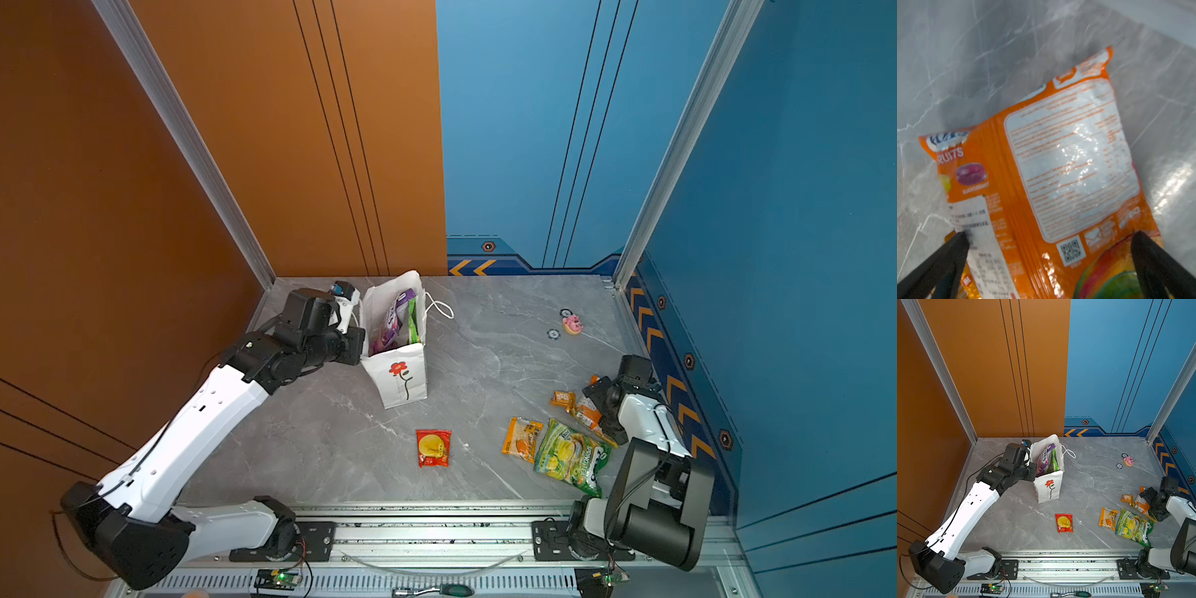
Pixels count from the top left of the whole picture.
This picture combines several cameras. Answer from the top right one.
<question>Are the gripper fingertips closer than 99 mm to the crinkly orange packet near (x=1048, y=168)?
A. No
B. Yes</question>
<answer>B</answer>
